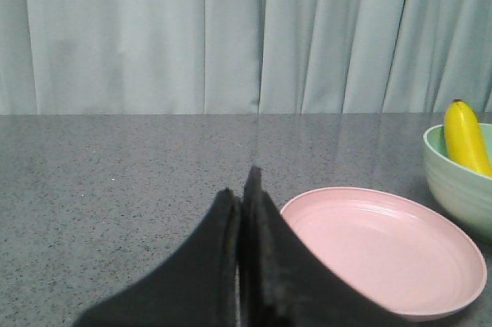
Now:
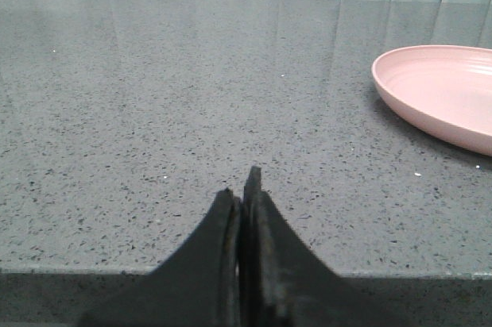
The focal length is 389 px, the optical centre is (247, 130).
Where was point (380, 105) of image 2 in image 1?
hidden
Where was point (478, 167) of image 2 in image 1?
hidden
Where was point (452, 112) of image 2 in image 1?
[342, 261]
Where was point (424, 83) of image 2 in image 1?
[322, 227]
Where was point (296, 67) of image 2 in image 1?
hidden
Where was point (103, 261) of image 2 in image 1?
out of view
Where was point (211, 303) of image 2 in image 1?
on the gripper
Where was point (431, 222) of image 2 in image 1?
out of view
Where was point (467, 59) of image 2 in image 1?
[356, 198]
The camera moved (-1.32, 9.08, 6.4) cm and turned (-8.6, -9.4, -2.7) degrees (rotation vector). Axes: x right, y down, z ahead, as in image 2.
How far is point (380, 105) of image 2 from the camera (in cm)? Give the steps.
Match in image 1: hidden, so can't triangulate
Estimated depth: about 33.1 cm
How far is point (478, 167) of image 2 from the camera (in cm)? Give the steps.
Match in image 1: hidden, so can't triangulate
Estimated depth: about 25.5 cm
